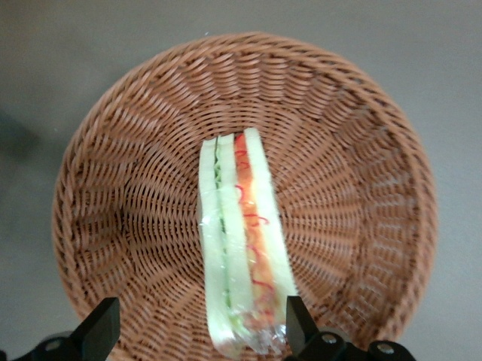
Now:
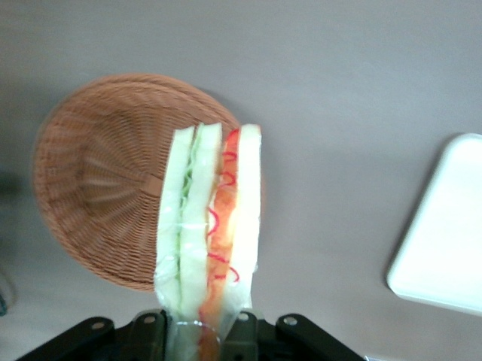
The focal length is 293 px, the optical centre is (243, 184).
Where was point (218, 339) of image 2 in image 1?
on the gripper
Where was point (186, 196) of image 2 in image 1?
moved
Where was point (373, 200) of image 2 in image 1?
out of view
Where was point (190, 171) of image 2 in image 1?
moved
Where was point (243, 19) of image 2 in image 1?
[444, 45]
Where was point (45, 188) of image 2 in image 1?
[83, 164]
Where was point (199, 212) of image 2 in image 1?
moved
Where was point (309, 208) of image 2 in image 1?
[441, 328]
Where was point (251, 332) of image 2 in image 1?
on the gripper
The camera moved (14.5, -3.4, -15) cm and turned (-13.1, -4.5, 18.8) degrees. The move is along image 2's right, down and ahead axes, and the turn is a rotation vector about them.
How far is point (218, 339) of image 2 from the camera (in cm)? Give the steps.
Match in image 1: it moves with the camera, so can't triangulate
Estimated depth ≈ 10.6 cm
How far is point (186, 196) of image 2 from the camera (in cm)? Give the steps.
Match in image 1: it moved, so can't triangulate
Estimated depth ≈ 12.0 cm
